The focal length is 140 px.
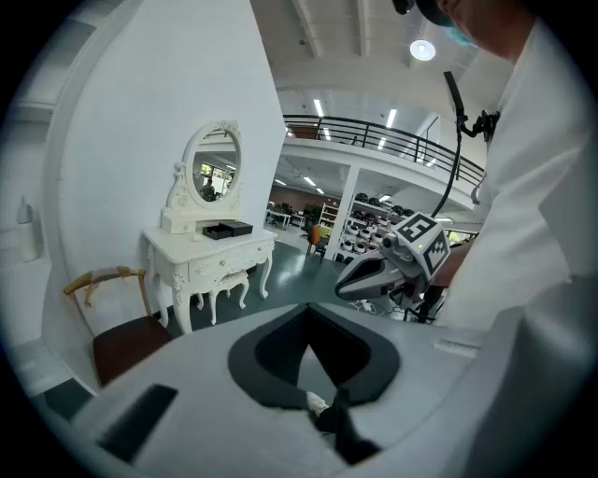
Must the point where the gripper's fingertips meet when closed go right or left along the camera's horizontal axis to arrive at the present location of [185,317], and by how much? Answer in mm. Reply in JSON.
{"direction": "left", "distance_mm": 629}

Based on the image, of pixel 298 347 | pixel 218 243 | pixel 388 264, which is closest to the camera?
pixel 298 347

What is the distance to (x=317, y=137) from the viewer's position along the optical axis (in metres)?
3.703

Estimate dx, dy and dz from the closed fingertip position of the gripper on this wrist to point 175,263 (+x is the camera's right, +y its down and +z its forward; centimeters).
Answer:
(-56.4, 6.0, 37.8)

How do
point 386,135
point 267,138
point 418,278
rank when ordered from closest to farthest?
point 418,278, point 267,138, point 386,135

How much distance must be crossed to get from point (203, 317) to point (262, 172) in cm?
169.2

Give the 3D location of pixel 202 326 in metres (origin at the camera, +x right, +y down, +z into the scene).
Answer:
(-0.835, 0.743, 0.916)

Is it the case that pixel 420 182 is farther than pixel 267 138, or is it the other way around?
pixel 420 182

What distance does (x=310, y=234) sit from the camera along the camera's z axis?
3.622m

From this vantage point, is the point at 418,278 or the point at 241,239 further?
the point at 241,239

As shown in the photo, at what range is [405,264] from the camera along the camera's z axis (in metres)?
0.172

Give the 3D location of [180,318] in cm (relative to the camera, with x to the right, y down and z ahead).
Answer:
(-62.7, 42.0, 53.1)

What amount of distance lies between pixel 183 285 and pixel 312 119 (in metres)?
5.109

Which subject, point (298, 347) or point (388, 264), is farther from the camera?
point (388, 264)

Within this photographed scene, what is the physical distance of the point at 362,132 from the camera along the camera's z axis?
3430 mm

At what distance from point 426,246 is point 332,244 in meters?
3.642

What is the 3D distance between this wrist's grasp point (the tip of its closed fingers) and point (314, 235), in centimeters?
349.0

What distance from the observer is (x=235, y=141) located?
3.334ft

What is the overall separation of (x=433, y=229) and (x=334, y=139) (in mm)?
4955

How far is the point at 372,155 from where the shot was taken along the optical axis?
10.156 ft

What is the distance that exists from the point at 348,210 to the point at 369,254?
3.618m

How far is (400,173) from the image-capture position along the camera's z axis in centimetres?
295.6

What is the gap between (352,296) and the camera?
7.51 inches

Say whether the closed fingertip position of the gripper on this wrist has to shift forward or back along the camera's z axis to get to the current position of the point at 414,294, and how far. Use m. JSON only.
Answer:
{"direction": "forward", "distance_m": 0.069}

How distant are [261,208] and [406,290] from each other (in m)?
1.931

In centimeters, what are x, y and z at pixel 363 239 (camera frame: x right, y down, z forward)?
(161.3, 4.0, 347.7)

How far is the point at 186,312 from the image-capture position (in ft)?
1.869
